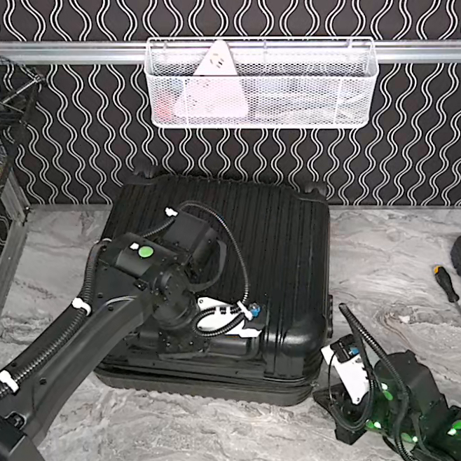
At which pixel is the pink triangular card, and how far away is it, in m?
(215, 91), 0.885 m
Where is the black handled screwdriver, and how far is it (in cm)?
(444, 278), 107.9 cm
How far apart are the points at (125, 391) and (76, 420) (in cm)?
9.4
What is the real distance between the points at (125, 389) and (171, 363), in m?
0.155
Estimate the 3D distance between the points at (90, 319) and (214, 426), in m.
0.468
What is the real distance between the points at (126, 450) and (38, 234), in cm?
55.5
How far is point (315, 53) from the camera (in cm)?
93.3
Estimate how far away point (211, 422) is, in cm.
90.5
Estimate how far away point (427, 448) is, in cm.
64.0
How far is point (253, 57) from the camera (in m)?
0.933
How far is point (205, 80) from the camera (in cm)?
91.6
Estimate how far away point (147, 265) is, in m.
0.549
